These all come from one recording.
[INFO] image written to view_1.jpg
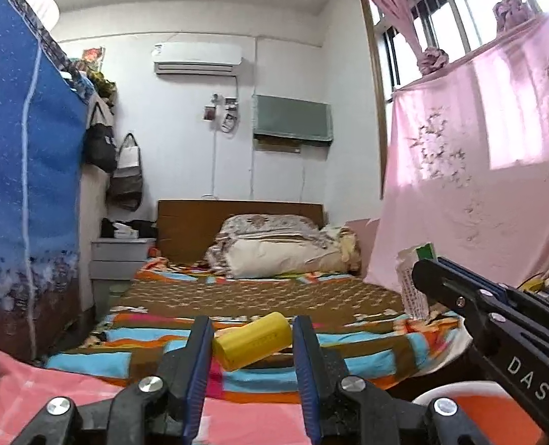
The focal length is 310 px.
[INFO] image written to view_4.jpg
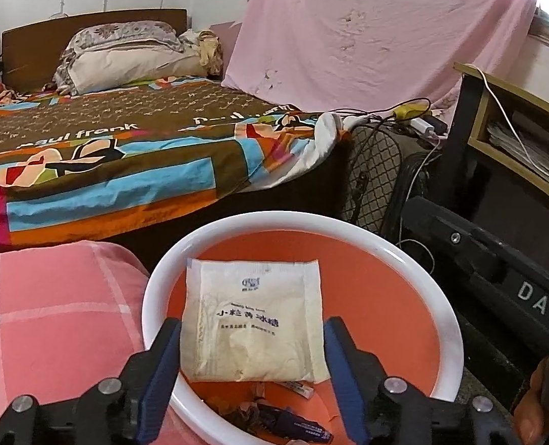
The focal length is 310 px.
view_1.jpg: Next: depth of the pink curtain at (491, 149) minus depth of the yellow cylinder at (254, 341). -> 0.98 meters more distance.
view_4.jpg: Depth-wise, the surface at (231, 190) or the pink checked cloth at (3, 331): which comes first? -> The pink checked cloth at (3, 331) is the nearer one.
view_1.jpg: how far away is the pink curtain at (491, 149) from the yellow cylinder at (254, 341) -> Roughly 1.42 meters.
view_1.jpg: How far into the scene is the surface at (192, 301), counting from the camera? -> Close to 1.26 meters.
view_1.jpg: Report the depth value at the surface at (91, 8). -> 2.31 meters, roughly.
